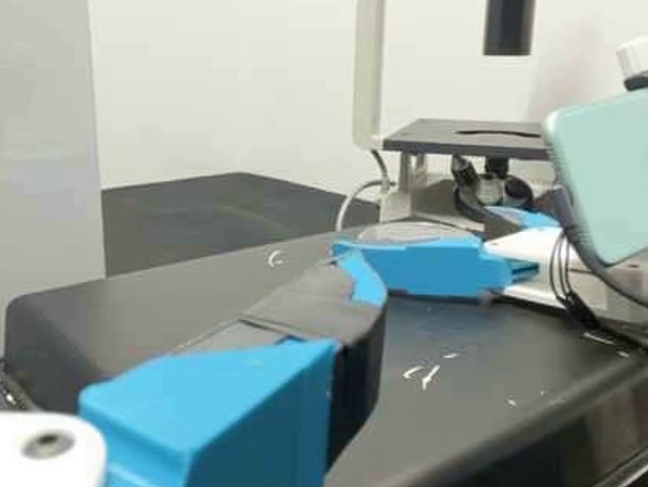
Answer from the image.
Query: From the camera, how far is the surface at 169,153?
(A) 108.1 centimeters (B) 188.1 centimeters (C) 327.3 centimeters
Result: (A) 108.1 centimeters
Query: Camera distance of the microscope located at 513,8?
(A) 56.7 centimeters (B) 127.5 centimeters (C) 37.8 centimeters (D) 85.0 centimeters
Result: (A) 56.7 centimeters
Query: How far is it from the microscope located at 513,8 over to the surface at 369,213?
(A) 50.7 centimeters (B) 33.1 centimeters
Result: (B) 33.1 centimeters
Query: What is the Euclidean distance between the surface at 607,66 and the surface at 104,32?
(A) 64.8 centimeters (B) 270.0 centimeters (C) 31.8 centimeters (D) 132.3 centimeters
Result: (A) 64.8 centimeters
